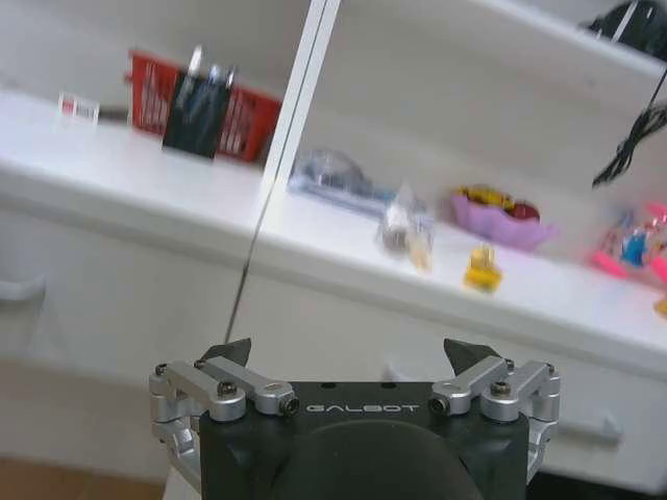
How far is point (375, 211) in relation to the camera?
1.850ft

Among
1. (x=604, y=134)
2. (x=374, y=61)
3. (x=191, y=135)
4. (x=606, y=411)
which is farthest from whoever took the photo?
(x=604, y=134)

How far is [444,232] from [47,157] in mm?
545

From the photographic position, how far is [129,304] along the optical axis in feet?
0.963

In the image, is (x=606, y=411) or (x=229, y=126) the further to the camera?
(x=229, y=126)

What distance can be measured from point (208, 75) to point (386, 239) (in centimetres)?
39.9

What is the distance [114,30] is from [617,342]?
89.5cm

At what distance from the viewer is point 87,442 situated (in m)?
0.842

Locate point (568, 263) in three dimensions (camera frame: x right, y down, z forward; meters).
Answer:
(0.496, 0.021, 0.836)

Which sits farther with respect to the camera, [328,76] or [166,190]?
[328,76]

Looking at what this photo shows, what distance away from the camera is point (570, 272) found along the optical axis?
2.237ft

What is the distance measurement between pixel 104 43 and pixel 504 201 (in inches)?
32.05

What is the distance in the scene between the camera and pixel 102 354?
0.302m

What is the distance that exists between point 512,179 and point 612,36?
0.312m

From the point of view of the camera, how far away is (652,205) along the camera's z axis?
89.0 centimetres

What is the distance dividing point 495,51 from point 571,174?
1.135 feet

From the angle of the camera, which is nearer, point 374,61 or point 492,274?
point 492,274

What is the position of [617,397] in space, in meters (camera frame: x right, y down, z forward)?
(0.262, 0.132, 0.366)

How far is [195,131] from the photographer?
1.816 feet

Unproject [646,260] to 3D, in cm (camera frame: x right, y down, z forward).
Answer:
(68.6, 1.8, 87.0)

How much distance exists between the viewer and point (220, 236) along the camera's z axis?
0.933ft

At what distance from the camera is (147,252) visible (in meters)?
0.283

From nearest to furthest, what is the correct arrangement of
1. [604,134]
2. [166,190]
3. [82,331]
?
[82,331]
[166,190]
[604,134]
